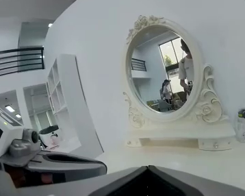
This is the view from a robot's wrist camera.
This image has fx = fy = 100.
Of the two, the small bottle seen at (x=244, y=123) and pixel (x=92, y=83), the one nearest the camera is the small bottle seen at (x=244, y=123).
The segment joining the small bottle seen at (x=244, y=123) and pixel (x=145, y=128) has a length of 24 in.
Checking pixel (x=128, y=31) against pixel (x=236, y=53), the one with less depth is pixel (x=236, y=53).
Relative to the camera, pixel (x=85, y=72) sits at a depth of 50 in.
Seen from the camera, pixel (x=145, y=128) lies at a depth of 28 in.
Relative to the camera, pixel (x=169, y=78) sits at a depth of 23 in.
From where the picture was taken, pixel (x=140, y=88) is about 30 in away.
